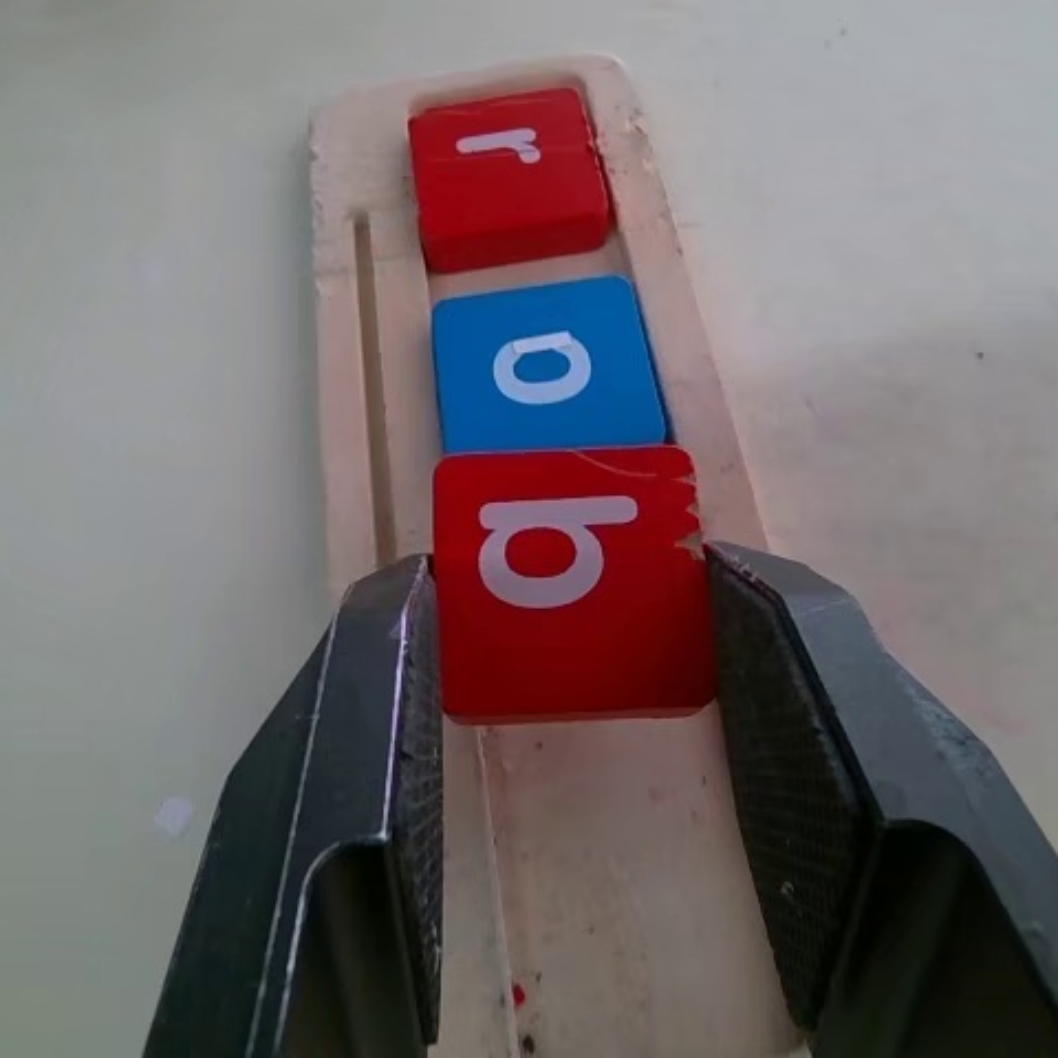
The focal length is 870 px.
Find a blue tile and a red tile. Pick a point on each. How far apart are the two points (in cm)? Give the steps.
Blue tile: pixel (538, 364), depth ≈ 12.8 cm
Red tile: pixel (567, 556), depth ≈ 9.8 cm
Offset across the image ≈ 2.7 cm
Depth offset = 12.8 − 9.8 = 3.0 cm
Distance = √(offset across the image² + depth offset²) = √(2.7² + 3.0²) = 4.0 cm
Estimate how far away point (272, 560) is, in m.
0.129
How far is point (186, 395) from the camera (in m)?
0.144
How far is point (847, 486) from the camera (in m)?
0.125
